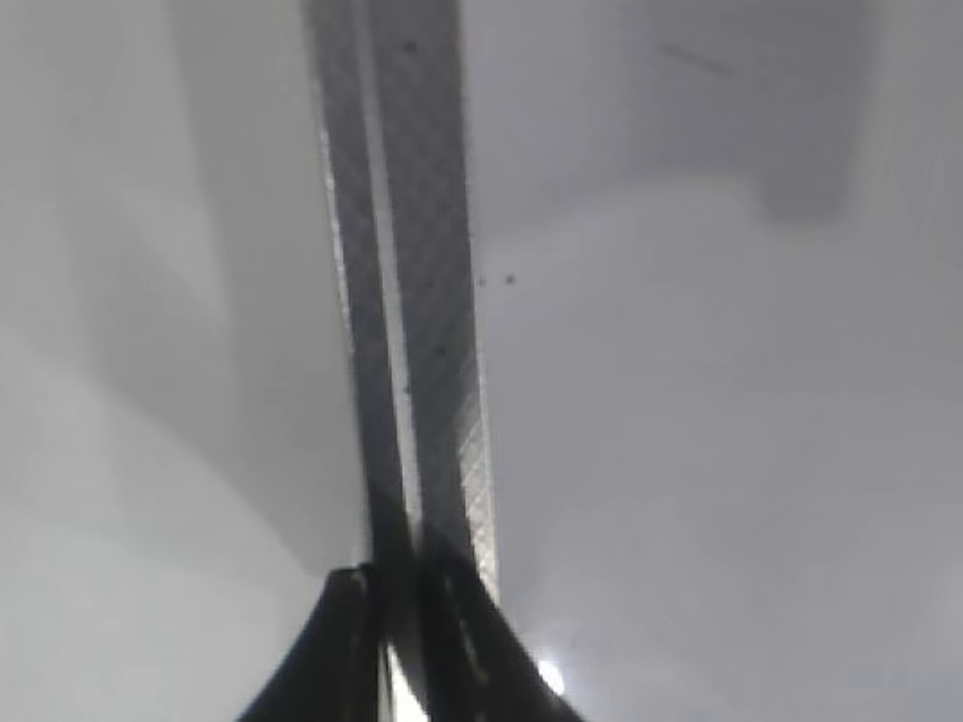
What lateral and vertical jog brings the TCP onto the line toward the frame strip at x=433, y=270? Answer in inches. right: 0.1 / up: 2.1
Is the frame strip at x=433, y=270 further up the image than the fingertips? yes
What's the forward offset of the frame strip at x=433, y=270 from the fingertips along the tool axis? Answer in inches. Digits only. 0.2
